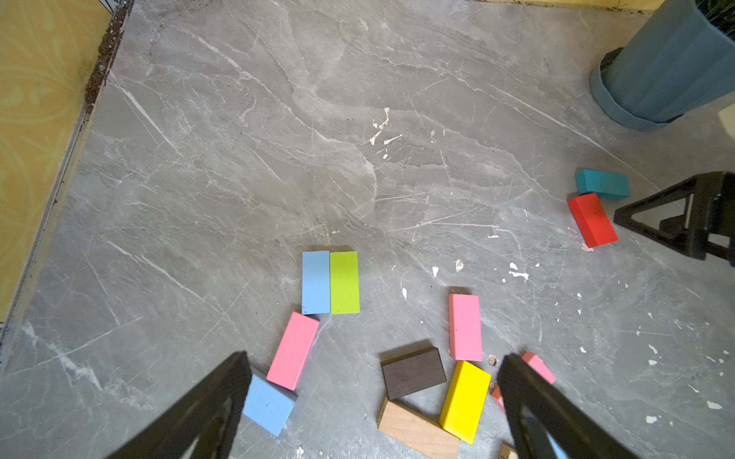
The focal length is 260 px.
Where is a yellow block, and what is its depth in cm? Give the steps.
Position in the image: (466, 401)
Opposite edges: (447, 397), (483, 407)
Size in pixels = sqrt((483 - 447)^2 + (407 - 397)^2) = 37 px
Physical size: about 3.6 cm
Distance from the camera = focal length * physical size / size in pixels = 260 * 3.6 / 37 = 25.3 cm
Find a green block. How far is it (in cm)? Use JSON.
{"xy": [345, 282], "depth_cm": 27.1}
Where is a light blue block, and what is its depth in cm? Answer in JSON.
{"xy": [315, 282], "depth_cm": 26.8}
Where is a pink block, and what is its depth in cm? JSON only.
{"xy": [294, 350], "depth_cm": 24.8}
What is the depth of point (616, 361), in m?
0.283
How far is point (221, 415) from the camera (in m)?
0.085
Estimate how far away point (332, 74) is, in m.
0.368
